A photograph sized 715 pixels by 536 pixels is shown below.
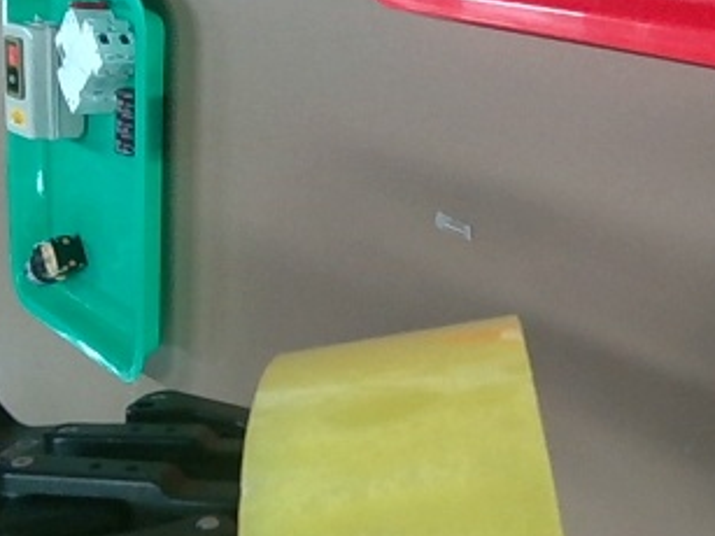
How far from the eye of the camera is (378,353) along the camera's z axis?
0.197m

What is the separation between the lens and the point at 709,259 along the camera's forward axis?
0.402 meters

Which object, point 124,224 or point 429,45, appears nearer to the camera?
point 429,45

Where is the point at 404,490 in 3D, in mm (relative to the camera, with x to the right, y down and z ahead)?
(9, 40, 161)

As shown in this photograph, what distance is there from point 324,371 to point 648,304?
11.06 inches

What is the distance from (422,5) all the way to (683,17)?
15.1cm

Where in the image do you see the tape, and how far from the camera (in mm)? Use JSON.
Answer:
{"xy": [408, 534], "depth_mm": 157}

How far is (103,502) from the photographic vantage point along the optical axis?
220 millimetres

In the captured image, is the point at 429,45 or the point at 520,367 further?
the point at 429,45

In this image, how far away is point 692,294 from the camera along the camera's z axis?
1.349ft

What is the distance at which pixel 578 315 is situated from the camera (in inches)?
18.24

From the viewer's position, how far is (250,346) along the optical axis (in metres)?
0.703

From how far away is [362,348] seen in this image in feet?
0.668

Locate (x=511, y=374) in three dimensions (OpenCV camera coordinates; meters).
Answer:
(0.030, 0.021, 0.176)

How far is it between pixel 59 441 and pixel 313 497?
110 millimetres

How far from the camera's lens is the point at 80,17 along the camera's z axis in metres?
0.746

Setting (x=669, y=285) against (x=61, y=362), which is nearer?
(x=669, y=285)

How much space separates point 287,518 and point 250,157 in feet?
1.703
